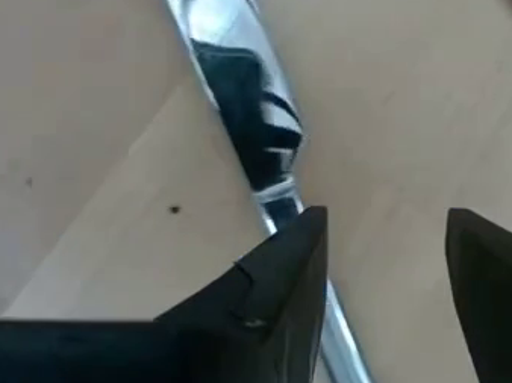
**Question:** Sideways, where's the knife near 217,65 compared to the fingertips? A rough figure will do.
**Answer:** left 0.04 meters

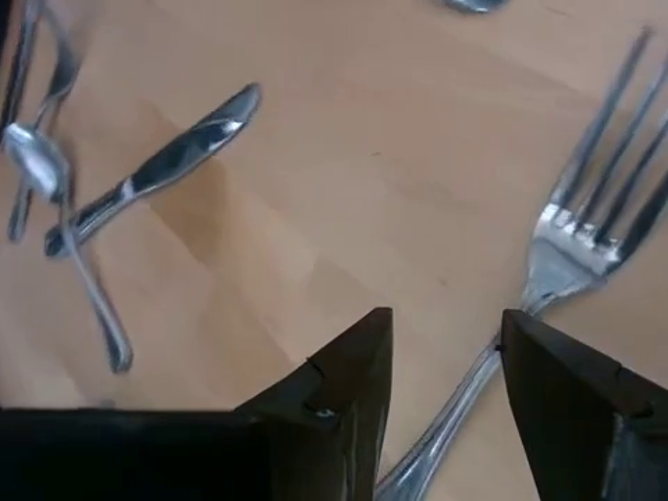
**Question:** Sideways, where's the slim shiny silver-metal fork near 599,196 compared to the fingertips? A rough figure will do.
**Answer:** right 0.05 meters

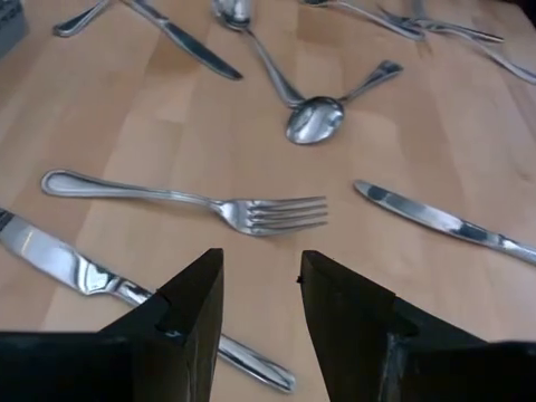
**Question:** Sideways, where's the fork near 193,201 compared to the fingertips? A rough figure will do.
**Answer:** left 0.03 meters

